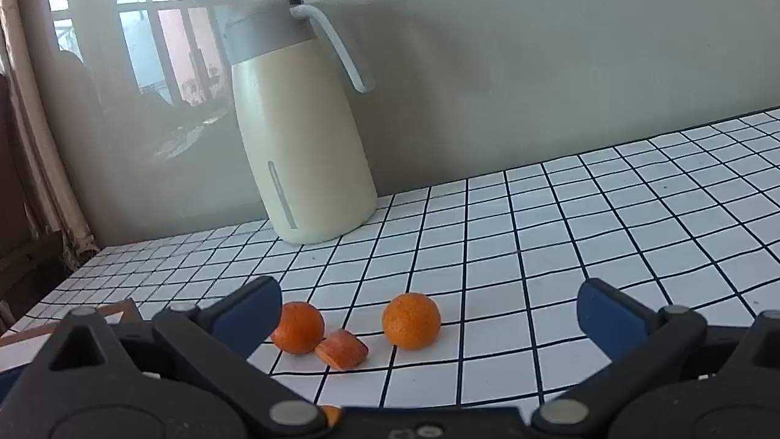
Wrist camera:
[INFO] the round orange at (412, 320) physical width: 3.9 cm
[INFO] far object the cream thermos jug vs the round orange at (412, 320): The cream thermos jug
[INFO] Euclidean distance the cream thermos jug at (303, 145) to the round orange at (412, 320): 25.0 cm
